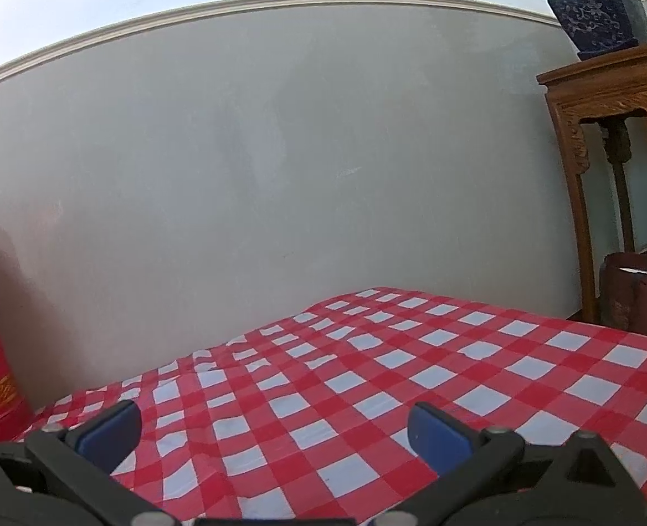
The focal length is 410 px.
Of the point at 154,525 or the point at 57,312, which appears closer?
the point at 154,525

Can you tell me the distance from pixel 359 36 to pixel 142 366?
697 mm

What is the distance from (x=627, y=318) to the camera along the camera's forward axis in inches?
27.04

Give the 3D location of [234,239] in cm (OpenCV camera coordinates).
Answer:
(-13.5, -3.8, 62.2)

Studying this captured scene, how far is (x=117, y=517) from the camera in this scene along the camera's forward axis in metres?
0.050

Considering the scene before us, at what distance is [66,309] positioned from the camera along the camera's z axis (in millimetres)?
525

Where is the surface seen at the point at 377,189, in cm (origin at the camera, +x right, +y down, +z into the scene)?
(9.5, -12.9, 71.2)

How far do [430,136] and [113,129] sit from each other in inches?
22.12

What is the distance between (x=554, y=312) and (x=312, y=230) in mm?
658

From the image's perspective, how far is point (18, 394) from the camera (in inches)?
16.94

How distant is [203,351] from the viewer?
57.3 centimetres

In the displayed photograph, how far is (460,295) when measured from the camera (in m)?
0.782

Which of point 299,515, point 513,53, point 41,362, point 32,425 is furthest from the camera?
point 513,53

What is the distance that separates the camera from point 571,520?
0.049m

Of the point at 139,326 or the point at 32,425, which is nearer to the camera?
the point at 32,425

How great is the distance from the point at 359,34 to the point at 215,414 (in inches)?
27.39

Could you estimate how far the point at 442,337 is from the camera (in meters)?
0.405
